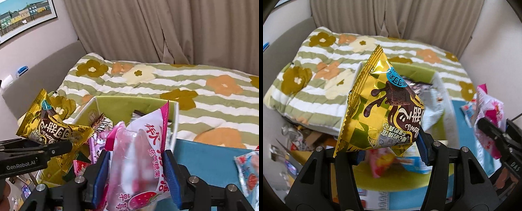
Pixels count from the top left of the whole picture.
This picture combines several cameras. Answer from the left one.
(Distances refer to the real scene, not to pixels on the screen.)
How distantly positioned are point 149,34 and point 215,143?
110.7 cm

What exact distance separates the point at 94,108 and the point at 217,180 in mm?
397

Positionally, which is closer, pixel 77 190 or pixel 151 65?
pixel 77 190

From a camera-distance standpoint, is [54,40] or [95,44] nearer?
[54,40]

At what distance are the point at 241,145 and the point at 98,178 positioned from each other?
2.140ft

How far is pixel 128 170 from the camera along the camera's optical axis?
92mm

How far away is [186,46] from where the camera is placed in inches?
43.57

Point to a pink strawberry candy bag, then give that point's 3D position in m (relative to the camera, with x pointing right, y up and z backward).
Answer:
[137, 163], at (0.006, -0.042, -0.094)

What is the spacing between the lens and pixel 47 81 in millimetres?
1108

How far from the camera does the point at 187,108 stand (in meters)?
0.70

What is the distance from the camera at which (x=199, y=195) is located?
0.06 metres

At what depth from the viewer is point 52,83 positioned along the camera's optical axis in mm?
1153

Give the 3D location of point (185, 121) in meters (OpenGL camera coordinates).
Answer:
(0.279, -0.074, -0.632)

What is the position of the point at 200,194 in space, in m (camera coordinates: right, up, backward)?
(0.041, -0.049, -0.057)

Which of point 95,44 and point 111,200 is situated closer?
point 111,200

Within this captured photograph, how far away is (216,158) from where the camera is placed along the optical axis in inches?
11.03

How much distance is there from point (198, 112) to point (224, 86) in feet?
1.21

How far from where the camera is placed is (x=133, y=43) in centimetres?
134.9
